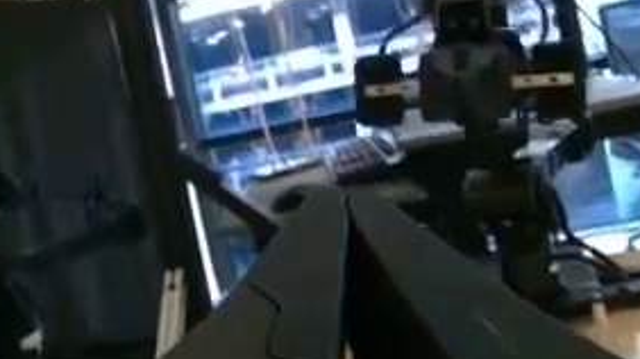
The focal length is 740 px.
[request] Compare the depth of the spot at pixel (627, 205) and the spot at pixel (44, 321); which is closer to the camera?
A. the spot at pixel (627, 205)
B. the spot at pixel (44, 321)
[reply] B
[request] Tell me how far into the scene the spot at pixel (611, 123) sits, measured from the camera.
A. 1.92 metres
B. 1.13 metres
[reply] B
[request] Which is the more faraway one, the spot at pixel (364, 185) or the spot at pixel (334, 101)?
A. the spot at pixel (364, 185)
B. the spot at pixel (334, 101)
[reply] B
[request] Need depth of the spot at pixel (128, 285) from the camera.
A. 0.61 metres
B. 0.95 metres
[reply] B
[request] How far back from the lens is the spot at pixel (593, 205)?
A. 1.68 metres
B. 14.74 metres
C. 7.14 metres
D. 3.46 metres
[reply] D
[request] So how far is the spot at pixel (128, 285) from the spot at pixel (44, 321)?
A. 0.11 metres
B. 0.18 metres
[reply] A
